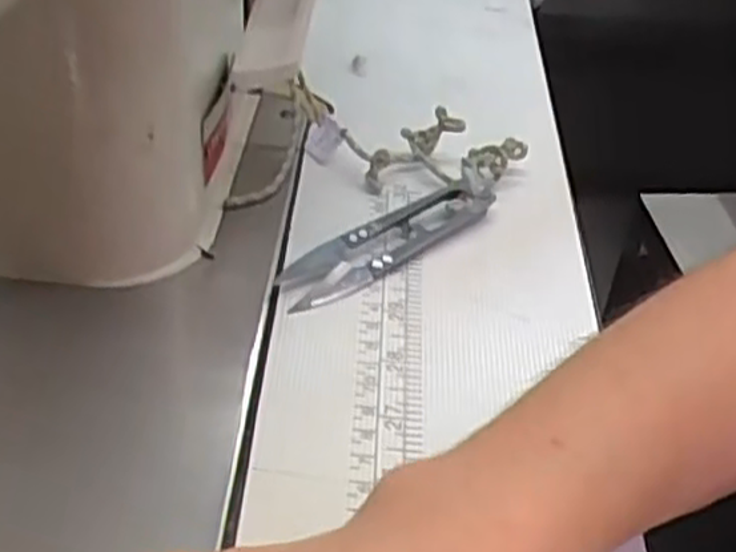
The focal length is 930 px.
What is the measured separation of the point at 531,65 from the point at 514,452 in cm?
30.5

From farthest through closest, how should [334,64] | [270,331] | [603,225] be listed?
[603,225] > [334,64] > [270,331]

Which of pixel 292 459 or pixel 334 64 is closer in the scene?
pixel 292 459

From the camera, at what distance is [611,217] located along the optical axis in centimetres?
121.2

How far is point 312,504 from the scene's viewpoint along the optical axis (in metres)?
0.280

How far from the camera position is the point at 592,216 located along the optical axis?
1.211 metres

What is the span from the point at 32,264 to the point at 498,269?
0.574ft

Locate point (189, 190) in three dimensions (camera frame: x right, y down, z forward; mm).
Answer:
(-67, -32, 349)

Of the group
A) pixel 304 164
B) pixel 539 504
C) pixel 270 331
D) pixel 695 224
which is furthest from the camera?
pixel 695 224

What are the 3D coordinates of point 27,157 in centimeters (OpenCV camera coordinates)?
(-11.3, -3.9, 30.9)

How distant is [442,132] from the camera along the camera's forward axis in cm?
41.3

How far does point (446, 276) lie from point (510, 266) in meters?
0.027

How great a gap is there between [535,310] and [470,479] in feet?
0.451

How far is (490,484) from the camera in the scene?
22.0 centimetres

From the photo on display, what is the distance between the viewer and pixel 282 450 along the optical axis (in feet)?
0.944

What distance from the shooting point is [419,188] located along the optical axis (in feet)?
1.323

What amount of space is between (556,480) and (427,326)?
0.402 feet

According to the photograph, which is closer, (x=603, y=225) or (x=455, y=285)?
(x=455, y=285)

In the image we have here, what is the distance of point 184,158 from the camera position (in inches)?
13.37

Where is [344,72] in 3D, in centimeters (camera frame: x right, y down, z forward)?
(-1.2, -10.5, 47.6)

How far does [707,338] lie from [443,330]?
0.100 m

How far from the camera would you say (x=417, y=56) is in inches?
19.81

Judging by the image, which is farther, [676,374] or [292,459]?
[292,459]
